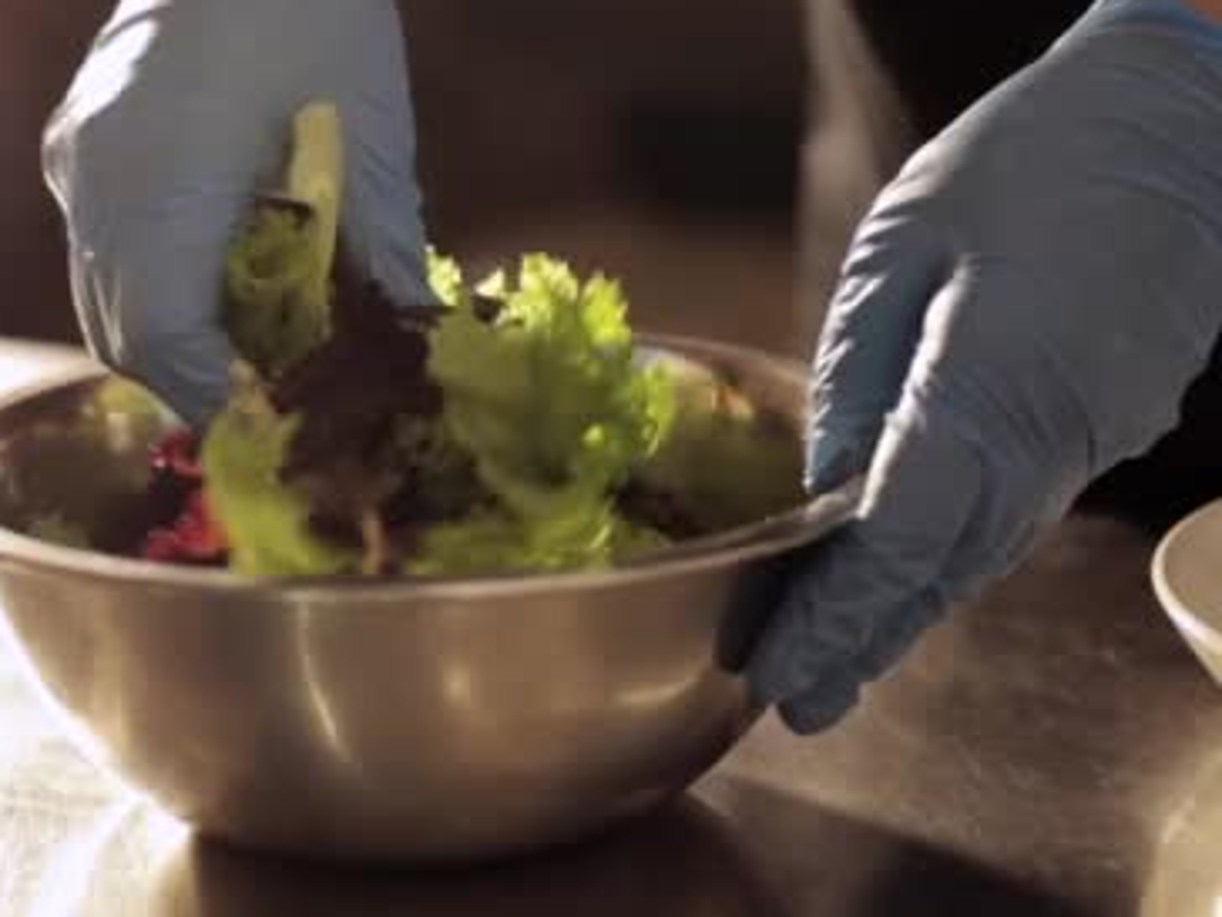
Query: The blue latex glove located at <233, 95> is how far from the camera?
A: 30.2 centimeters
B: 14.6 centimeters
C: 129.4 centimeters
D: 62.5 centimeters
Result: C: 129.4 centimeters
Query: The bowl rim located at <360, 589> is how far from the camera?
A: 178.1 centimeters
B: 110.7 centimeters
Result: B: 110.7 centimeters
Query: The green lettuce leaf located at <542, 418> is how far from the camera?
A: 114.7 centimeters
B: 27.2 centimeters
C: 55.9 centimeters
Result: A: 114.7 centimeters
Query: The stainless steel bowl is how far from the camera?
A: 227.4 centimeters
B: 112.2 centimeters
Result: B: 112.2 centimeters
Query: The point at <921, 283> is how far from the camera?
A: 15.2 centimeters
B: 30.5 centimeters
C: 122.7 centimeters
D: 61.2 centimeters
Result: C: 122.7 centimeters
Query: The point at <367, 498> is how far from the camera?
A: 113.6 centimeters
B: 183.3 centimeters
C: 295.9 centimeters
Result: A: 113.6 centimeters
